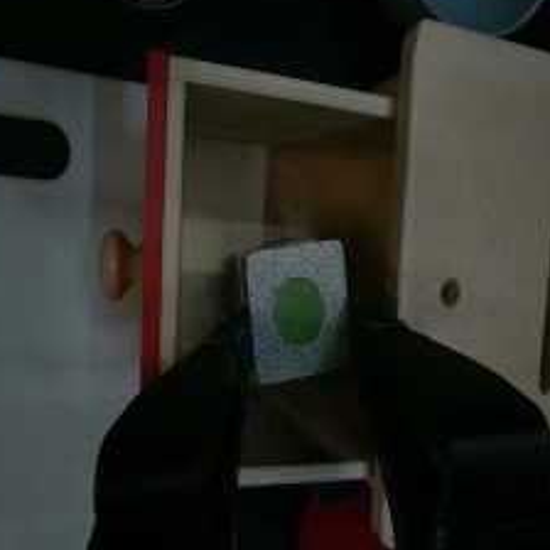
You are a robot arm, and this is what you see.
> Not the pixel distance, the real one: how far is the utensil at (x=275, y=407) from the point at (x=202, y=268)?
can't see any utensil
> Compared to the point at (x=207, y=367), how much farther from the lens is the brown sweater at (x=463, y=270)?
not in the image
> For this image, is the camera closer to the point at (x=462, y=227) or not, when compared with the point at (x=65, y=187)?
yes
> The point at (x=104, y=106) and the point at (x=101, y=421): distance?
approximately 0.134 metres
